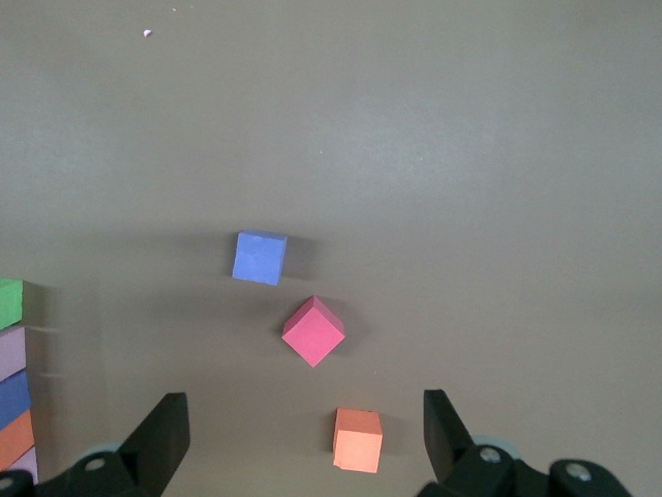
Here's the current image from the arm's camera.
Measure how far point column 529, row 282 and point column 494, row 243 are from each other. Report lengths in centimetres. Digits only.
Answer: 7.7
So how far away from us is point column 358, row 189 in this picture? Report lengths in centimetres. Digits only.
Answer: 55.1
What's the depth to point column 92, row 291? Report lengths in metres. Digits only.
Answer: 0.566
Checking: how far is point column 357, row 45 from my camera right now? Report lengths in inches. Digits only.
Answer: 20.5
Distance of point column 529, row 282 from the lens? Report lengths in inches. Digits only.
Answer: 22.6
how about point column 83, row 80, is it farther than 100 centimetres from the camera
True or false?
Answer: false
